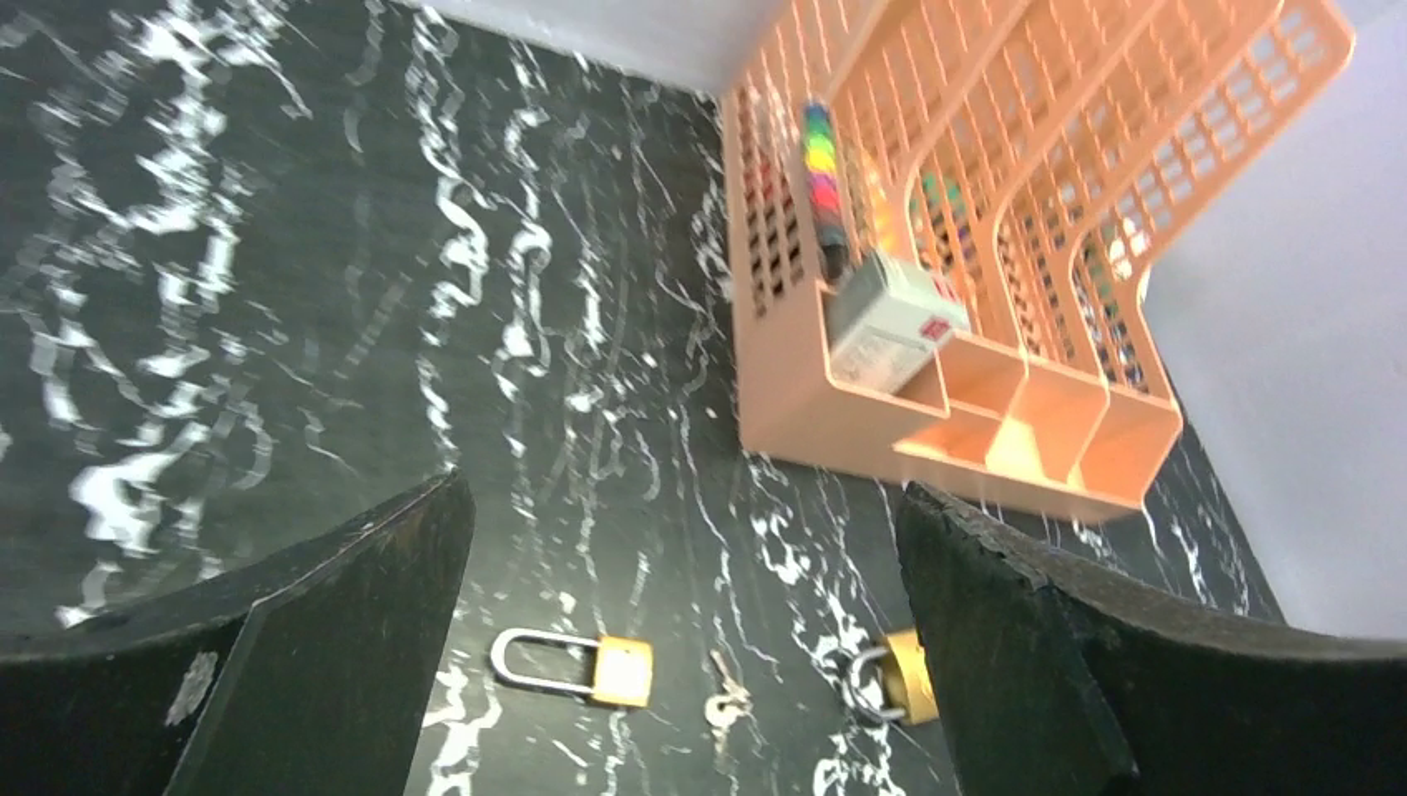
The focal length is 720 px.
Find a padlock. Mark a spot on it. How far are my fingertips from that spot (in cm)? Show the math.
Where the fingertips would meet: pixel (679, 490), depth: about 14.9 cm
Padlock: pixel (623, 672), depth: about 33.1 cm
Ahead = object depth - fingertip depth = 33.1 - 14.9 = 18.2 cm
Right of the fingertips: about -2.9 cm
Down from the fingertips: about 10.6 cm
Straight-line distance = sqrt(ahead^2 + right^2 + down^2) = sqrt(18.2^2 + (-2.9)^2 + 10.6^2) = 21.3 cm
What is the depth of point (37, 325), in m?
0.293
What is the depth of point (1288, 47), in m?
0.503
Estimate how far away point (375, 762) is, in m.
0.106
